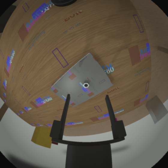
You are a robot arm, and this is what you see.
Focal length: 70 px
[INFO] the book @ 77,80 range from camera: 23 cm
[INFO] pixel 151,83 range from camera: 121 cm
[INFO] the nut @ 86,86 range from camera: 24 cm
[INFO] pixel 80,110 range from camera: 37 cm
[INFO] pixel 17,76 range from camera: 25 cm
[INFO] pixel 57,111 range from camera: 39 cm
